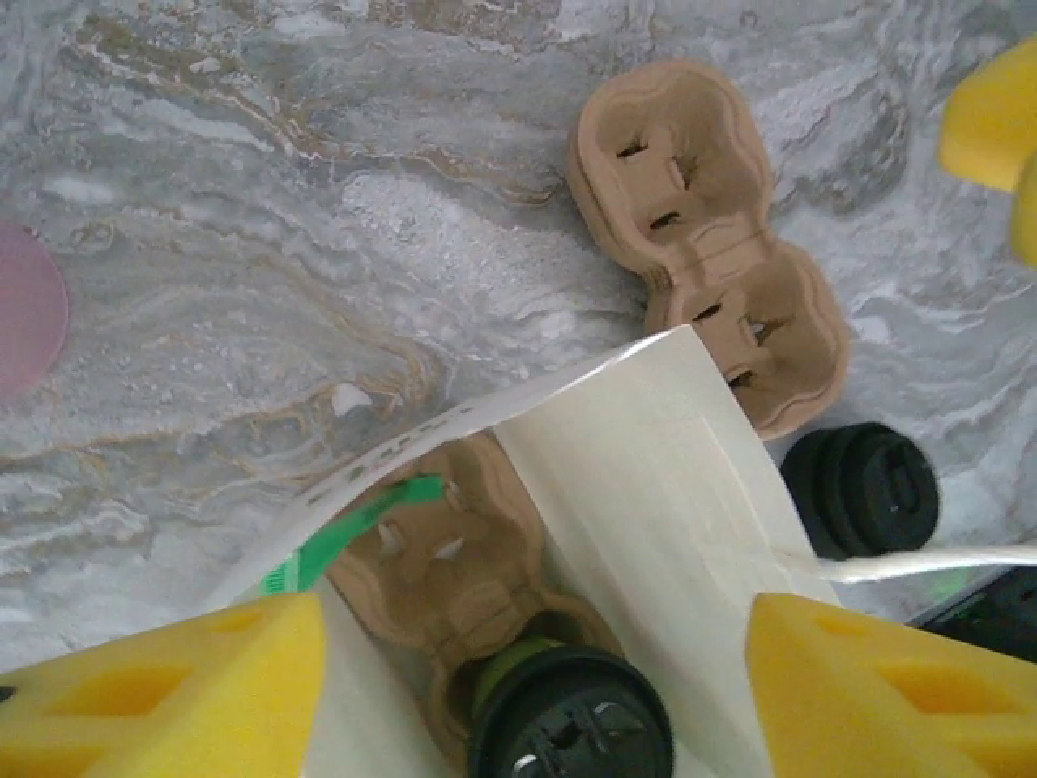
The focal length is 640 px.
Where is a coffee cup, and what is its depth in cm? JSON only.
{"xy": [571, 722], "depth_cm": 25.4}
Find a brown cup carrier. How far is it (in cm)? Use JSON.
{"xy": [462, 551], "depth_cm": 36.1}
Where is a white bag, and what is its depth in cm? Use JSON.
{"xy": [648, 472], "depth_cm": 18.8}
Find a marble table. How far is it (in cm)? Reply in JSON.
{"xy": [324, 195], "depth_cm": 36.8}
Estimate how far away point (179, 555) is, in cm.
34.2
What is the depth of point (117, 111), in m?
0.344
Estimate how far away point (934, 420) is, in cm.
46.3
